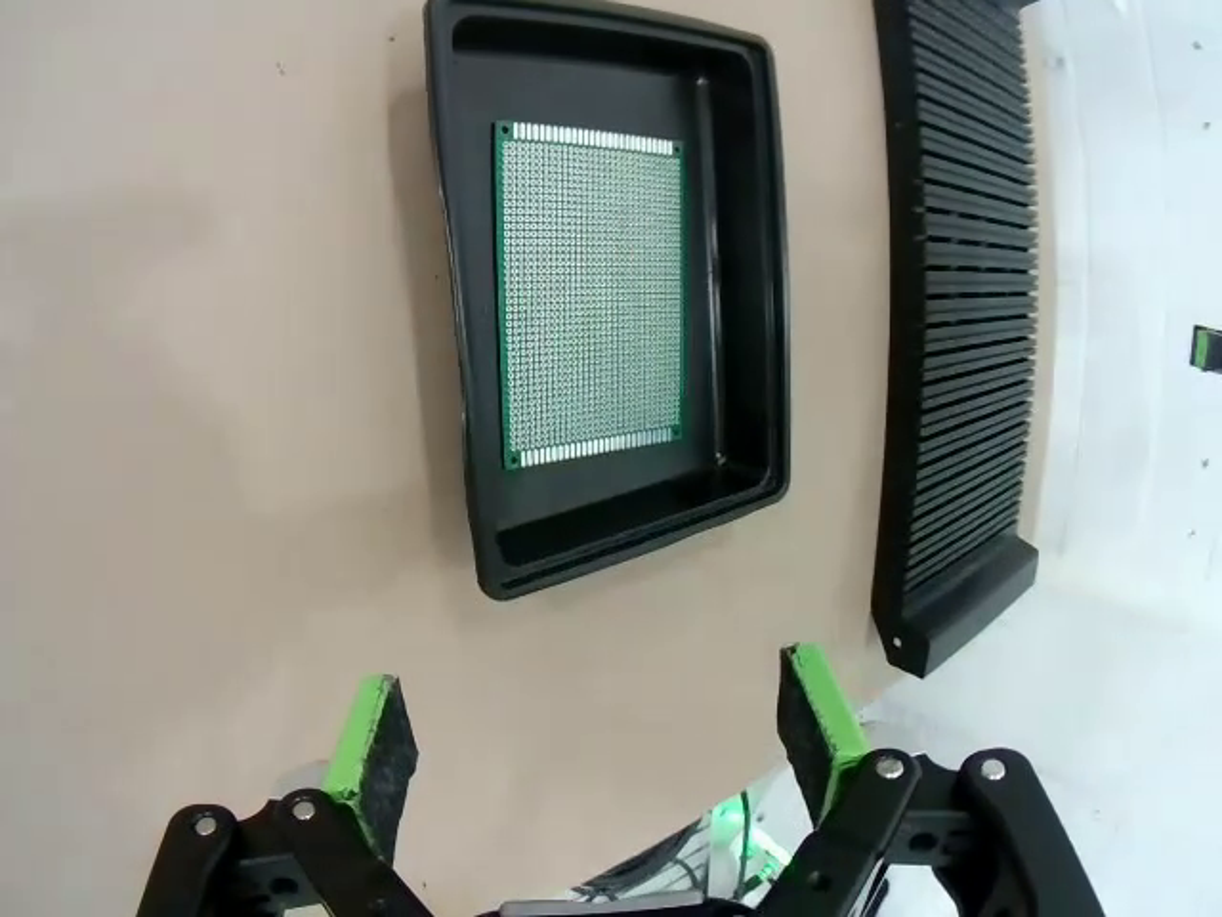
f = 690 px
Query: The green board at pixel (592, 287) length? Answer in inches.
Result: 4.7 inches
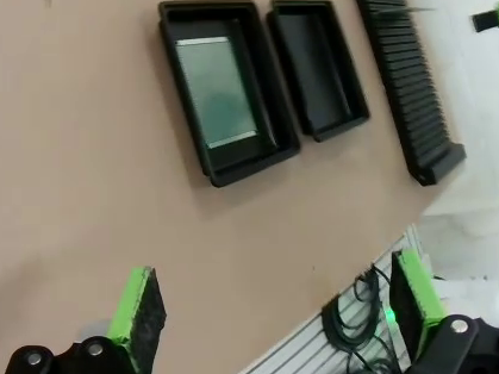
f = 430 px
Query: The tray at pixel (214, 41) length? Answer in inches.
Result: 7.5 inches
